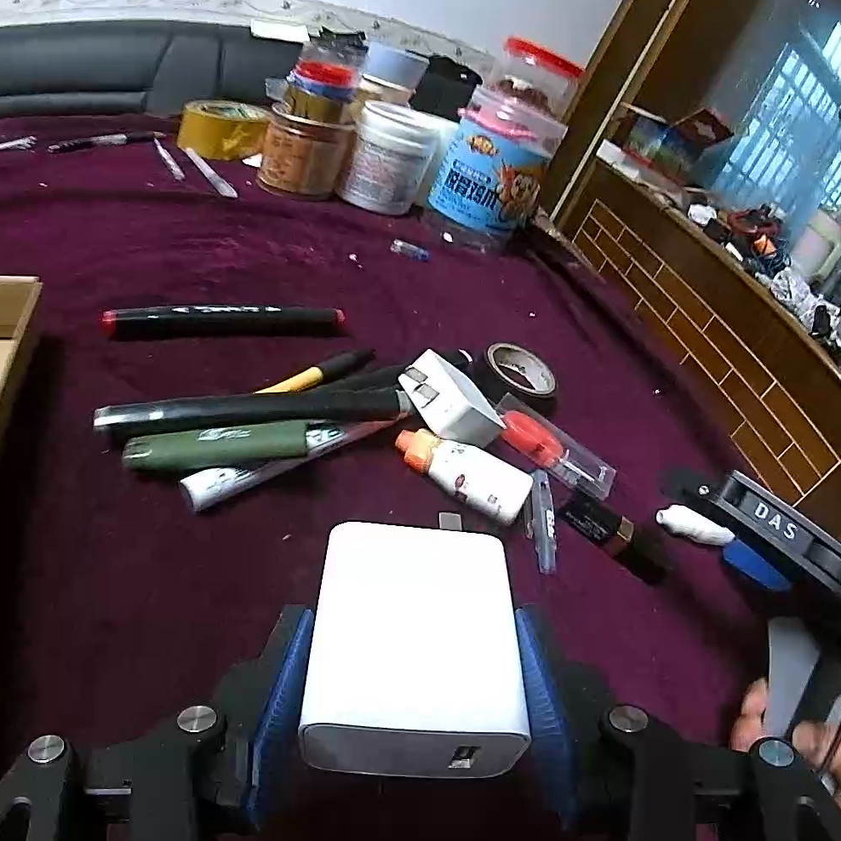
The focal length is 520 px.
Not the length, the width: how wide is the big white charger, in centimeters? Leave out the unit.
4.2

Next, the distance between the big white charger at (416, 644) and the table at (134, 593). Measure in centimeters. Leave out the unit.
13.0

